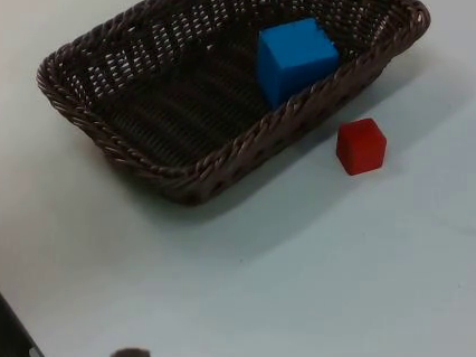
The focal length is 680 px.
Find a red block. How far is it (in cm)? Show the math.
Location: (360, 144)
Endpoints: (361, 120), (361, 174)
Size in the image = 174 - 120 = 54 px
True size: about 4.2 cm
Depth = focal length * true size / size in the image = 680 * 4.2 / 54 = 52.9 cm
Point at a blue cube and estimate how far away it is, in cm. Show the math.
Location: (295, 57)
Endpoints: (257, 76), (326, 34)
Size in the image = sqrt((326 - 257)^2 + (76 - 34)^2) = 81 px
True size: about 6.5 cm
Depth = focal length * true size / size in the image = 680 * 6.5 / 81 = 54.6 cm
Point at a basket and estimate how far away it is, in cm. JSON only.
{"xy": [192, 190], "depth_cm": 47.5}
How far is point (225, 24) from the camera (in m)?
0.64
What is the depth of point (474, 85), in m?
0.59
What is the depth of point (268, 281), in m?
0.47
